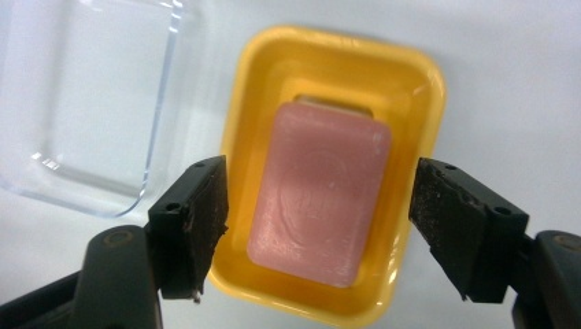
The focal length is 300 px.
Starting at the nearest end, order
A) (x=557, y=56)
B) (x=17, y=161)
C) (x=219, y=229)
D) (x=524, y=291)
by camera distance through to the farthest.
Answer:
(x=524, y=291)
(x=219, y=229)
(x=557, y=56)
(x=17, y=161)

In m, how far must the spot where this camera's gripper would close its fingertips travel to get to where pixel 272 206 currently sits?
0.029

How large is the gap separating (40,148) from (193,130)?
0.348ft

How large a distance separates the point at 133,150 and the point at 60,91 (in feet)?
0.199

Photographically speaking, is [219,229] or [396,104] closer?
[219,229]

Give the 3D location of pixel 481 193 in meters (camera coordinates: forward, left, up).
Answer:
(0.074, -0.048, -0.007)

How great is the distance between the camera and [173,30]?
17.3cm

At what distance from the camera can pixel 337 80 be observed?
15.0cm

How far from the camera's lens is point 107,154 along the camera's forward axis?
185 millimetres

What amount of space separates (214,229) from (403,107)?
0.104 metres

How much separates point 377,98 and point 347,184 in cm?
5.1

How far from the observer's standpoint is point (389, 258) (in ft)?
0.433

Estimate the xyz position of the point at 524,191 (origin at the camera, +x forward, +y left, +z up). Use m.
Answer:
(0.156, -0.124, -0.014)

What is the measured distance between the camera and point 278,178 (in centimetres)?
13.1

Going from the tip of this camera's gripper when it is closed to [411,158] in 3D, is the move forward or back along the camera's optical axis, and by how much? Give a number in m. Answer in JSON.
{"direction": "forward", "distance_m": 0.018}

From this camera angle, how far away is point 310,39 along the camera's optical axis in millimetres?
129

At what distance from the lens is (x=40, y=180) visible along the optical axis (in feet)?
0.634

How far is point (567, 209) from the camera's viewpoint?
0.154 m

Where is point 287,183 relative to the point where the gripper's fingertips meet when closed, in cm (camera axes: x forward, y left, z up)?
(1.8, 1.0, -0.2)

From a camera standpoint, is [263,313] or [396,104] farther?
[263,313]

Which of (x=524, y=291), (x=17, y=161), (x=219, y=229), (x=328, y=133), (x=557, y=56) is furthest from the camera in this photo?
(x=17, y=161)

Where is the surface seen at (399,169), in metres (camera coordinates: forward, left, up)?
(0.136, -0.050, -0.002)

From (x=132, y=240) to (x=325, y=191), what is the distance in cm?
8.1

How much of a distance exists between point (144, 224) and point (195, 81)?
94 millimetres

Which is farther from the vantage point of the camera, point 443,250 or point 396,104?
point 396,104

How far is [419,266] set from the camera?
6.54 inches

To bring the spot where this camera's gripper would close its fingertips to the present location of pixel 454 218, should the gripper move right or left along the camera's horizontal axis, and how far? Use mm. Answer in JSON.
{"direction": "right", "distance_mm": 35}
